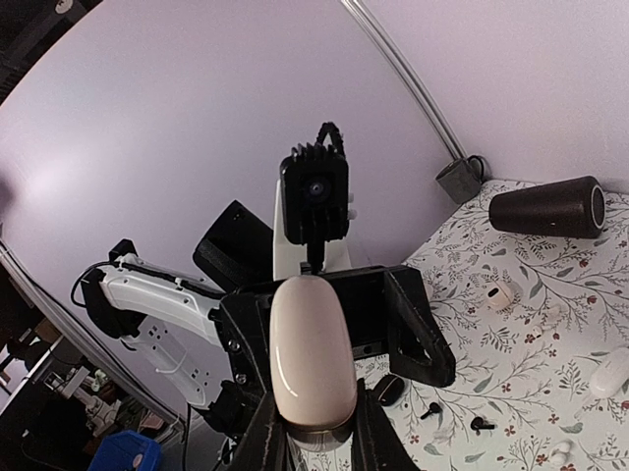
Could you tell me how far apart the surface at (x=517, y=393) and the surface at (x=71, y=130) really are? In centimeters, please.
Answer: 93.1
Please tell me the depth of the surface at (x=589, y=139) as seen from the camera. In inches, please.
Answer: 16.6
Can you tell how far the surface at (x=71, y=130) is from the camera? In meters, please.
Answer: 0.579
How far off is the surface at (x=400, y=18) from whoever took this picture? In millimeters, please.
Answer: 608
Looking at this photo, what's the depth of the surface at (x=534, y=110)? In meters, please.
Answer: 0.495
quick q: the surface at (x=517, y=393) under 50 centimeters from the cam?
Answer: yep
